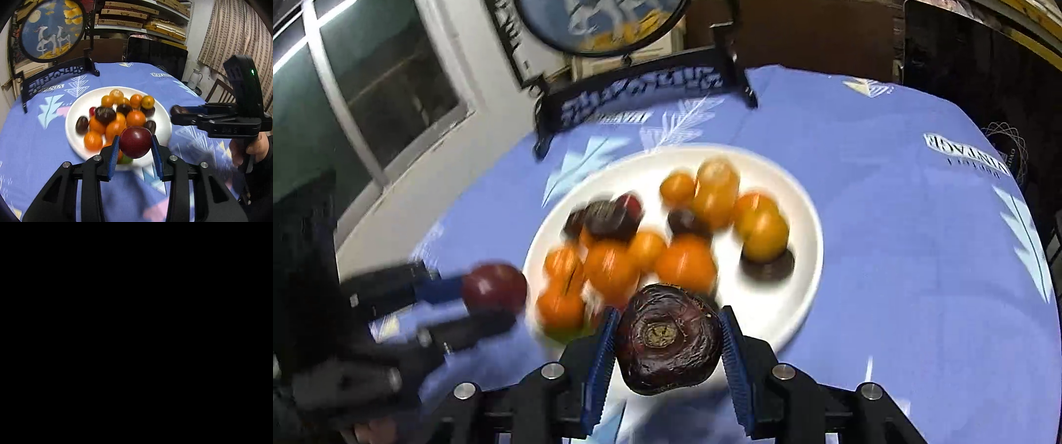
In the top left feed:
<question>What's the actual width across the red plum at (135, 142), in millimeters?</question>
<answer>35 millimeters</answer>
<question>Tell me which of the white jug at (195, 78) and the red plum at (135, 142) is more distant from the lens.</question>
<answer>the white jug</answer>
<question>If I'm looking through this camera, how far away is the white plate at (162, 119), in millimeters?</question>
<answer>277 millimeters</answer>
